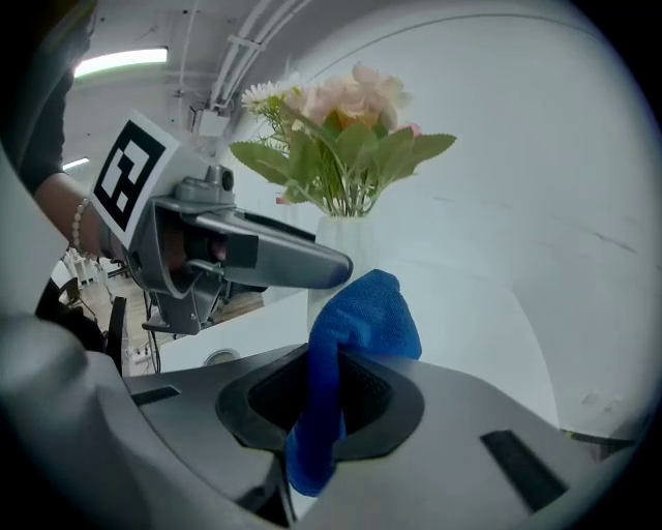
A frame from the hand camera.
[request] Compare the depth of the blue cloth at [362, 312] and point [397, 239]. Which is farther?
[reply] Point [397, 239].
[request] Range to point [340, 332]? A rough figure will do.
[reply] 10 cm.
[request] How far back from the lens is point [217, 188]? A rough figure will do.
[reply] 9 cm.
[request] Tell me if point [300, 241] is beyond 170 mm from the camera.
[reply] No.
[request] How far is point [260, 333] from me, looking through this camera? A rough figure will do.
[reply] 29 cm.
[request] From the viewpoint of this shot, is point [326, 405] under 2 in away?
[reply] No.
